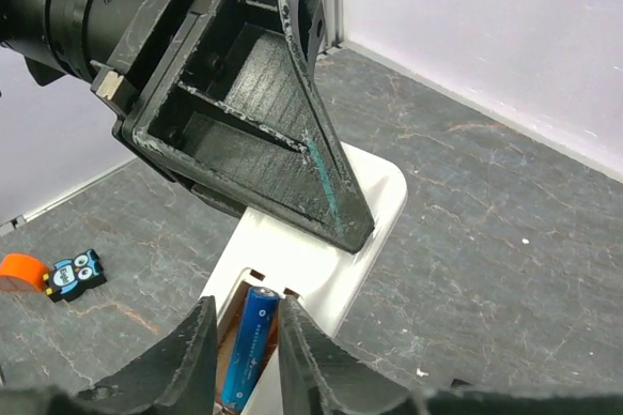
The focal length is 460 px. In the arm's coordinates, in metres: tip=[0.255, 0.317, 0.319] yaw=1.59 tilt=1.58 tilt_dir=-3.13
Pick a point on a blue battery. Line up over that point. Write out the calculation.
Blue battery: pixel (260, 308)
Where the gripper would land: (248, 306)
Gap right in the image ≈ 0.004 m
Gap up in the image ≈ -0.001 m
Image right, in the arm's axes = (cos(yaw), sin(yaw)) = (cos(1.59), sin(1.59)) = (-0.019, 1.000)
Image up, in the arm's axes = (-sin(yaw), cos(yaw)) = (-1.000, -0.019)
Move = gap right × image right + gap up × image up = 0.004 × (-0.019, 1.000) + (-0.001) × (-1.000, -0.019) = (0.001, 0.004) m
Target = tip + move = (0.255, 0.317) + (0.001, 0.004) = (0.256, 0.321) m
Length of the move = √(0.001² + 0.004²) = 0.004 m
Already lined up (within 0.02 m)? 0.004 < 0.02, so yes
